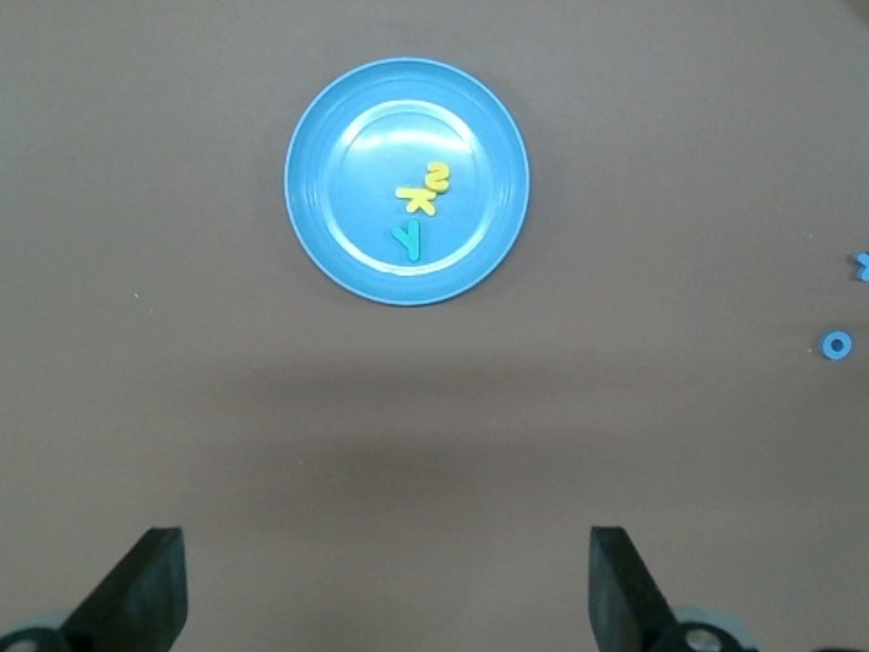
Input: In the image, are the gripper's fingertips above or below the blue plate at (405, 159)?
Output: The gripper's fingertips appear below the blue plate at (405, 159) in the image.
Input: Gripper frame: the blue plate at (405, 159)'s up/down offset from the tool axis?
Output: Should be 128 mm up.
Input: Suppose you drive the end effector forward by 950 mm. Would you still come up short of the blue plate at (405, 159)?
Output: no
